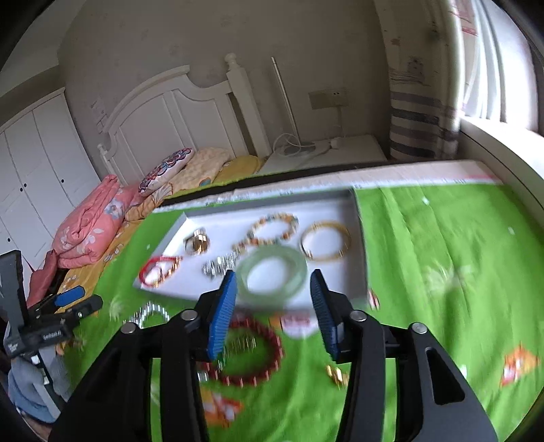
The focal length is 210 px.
<question>How far does the camera sit from the surface at column 444, row 292?</question>
<answer>14.0 centimeters</answer>
<question>Estimate depth: the surface at column 414, row 175.</question>
<answer>29.0 centimeters</answer>
<question>How far away does the surface at column 269, row 142 sit from the point where this was shot?</question>
<answer>103.3 centimeters</answer>
<question>At what distance from the camera does the surface at column 333, row 274 appear?</question>
<answer>20.4 centimeters</answer>
<question>Estimate the camera's range to the surface at column 282, row 70.</question>
<answer>77.3 centimeters</answer>
<question>I want to know how far the surface at column 159, row 239 is from the camera.</question>
<answer>37.4 centimeters</answer>
